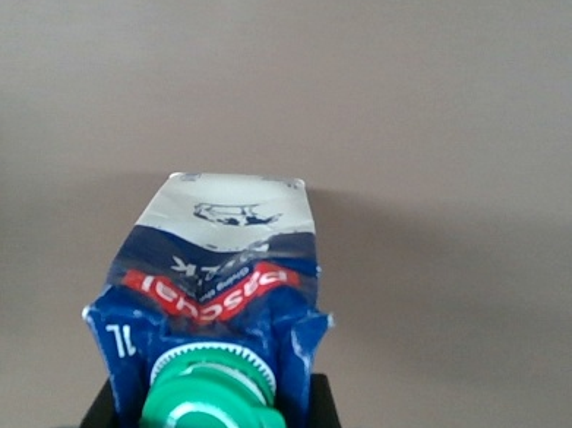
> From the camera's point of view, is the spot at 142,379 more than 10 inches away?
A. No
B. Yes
A
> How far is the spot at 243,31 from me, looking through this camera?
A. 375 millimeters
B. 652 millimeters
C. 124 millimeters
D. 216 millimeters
A
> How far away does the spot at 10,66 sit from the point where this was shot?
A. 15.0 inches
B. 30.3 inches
A
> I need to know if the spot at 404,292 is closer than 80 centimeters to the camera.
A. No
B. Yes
B
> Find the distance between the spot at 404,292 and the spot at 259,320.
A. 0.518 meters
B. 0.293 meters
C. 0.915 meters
B
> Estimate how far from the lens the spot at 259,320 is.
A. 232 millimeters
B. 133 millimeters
B
